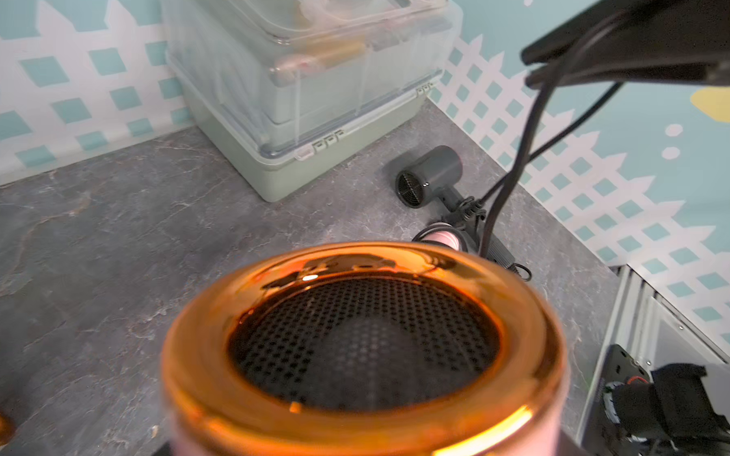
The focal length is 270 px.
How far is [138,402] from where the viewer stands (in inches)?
10.71

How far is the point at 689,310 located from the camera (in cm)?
55.1

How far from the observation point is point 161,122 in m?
0.45

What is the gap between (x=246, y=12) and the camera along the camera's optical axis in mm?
269

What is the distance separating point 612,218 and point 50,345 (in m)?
0.90

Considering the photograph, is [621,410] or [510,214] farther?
[510,214]

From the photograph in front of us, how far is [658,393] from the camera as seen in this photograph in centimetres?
34.4

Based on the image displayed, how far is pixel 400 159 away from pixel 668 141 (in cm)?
45.9

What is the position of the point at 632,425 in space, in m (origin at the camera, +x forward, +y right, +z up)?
(0.369, 0.366, -0.253)

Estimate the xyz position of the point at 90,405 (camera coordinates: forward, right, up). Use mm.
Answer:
(262, -258, -157)

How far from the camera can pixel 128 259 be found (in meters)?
0.33

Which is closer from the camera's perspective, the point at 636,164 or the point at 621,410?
the point at 621,410

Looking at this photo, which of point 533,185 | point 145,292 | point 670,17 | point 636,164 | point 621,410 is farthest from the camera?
point 533,185

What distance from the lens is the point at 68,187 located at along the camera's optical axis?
1.143 ft

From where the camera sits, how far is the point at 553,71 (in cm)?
12.0

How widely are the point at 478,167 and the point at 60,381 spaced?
699 millimetres

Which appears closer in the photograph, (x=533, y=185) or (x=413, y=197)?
(x=413, y=197)

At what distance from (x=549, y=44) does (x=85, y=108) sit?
1.725 ft

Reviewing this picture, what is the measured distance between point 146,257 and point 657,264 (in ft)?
2.94

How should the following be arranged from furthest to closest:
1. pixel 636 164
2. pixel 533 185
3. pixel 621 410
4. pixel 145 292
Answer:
pixel 533 185 → pixel 636 164 → pixel 621 410 → pixel 145 292

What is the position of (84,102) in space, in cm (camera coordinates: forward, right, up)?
(36.3, -37.1, 15.6)

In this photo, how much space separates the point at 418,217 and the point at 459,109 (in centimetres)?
37.1

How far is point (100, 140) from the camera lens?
0.41m
